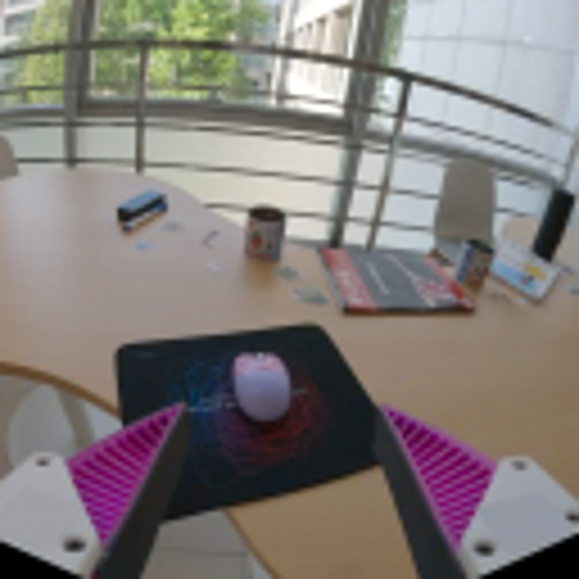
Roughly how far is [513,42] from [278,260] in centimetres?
307.0

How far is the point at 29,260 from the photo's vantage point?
60.9cm

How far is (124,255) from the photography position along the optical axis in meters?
0.678

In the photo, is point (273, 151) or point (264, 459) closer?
point (264, 459)

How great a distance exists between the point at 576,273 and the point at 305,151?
1.448 metres

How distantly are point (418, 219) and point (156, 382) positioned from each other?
204.0 cm

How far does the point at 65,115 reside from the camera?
1722 millimetres

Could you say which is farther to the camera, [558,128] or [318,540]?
[558,128]

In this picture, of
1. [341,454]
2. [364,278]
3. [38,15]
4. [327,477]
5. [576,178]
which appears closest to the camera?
[327,477]

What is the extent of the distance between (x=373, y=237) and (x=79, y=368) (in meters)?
1.924

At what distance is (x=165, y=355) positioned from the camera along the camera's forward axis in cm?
49.3

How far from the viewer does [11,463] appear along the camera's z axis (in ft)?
3.071

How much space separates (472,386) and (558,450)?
175 mm

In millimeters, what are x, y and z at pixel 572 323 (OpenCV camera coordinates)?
(631, 86, 714)

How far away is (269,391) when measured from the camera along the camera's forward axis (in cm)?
41.9

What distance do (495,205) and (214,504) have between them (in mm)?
1886

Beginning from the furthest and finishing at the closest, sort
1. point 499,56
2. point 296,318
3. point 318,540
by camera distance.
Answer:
point 499,56
point 296,318
point 318,540

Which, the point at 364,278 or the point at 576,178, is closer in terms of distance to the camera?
the point at 364,278

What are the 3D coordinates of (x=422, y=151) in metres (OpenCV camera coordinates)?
(0.742, -0.752, 2.008)

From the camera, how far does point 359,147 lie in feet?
6.324

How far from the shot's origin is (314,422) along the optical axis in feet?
1.462

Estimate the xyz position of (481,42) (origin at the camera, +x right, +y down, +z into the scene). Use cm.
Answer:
(151.1, -187.5, 234.6)

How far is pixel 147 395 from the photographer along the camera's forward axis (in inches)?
17.00
